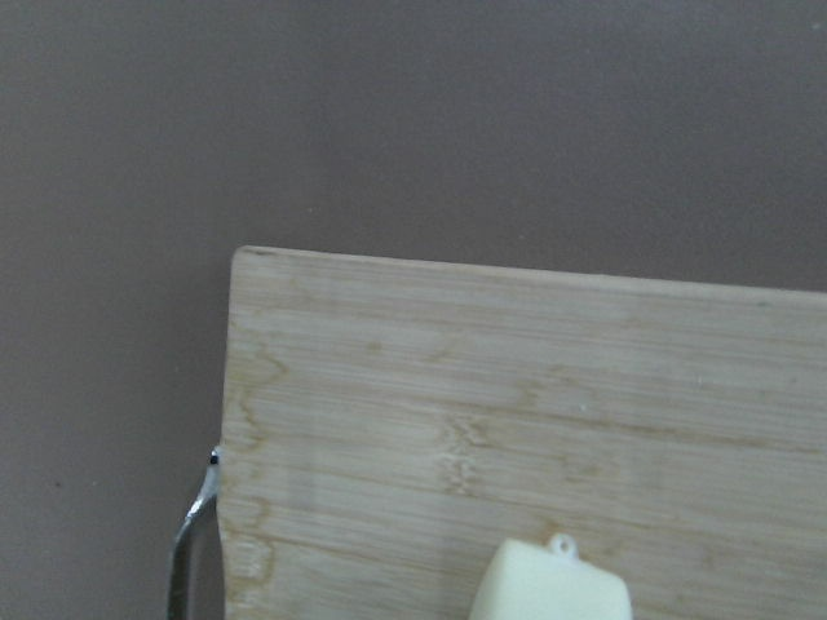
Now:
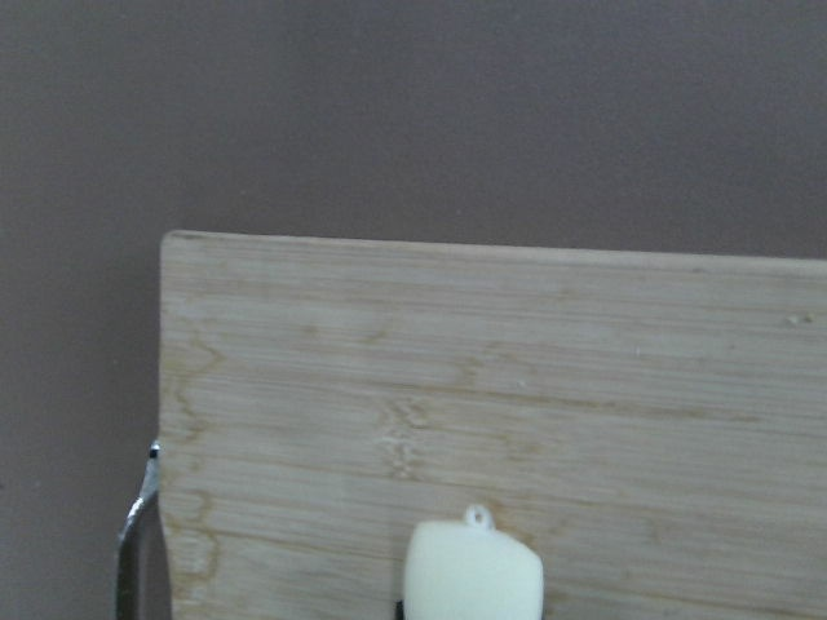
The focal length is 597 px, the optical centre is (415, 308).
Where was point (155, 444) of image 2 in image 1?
[215, 451]
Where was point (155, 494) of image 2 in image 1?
[214, 498]
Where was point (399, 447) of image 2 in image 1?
[458, 464]
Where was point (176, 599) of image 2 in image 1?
[230, 602]
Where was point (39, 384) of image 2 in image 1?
[99, 386]
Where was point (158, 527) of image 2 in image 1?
[215, 531]
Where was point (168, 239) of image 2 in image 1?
[240, 254]
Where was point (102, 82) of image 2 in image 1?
[174, 96]
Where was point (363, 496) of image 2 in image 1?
[421, 510]
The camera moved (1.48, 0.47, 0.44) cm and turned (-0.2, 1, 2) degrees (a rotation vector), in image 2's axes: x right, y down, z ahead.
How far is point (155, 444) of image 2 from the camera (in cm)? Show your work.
Match in image 1: (215, 451)
Lens distortion: small
Corrected for the turn = (215, 451) rotated by (0.2, -1, -2) degrees = (209, 457)
Parallax in x = 209 - 155 = 54 px
Pixels from centre = 209 - 415 = -206 px
Depth = (focal length * move right - pixels from centre * move ahead) / parallax = (597 * 1.48 - (-206) * 0.44) / 54 = (883.56 - (-90.64)) / 54 = 974.2 / 54 = 18.0 cm
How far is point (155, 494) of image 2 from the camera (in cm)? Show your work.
Match in image 1: (214, 498)
Lens distortion: small
Corrected for the turn = (214, 498) rotated by (0.2, -1, -2) degrees = (209, 504)
Parallax in x = 209 - 155 = 54 px
Pixels from centre = 209 - 415 = -206 px
Depth = (focal length * move right - pixels from centre * move ahead) / parallax = (597 * 1.48 - (-206) * 0.44) / 54 = (883.56 - (-90.64)) / 54 = 974.2 / 54 = 18.0 cm
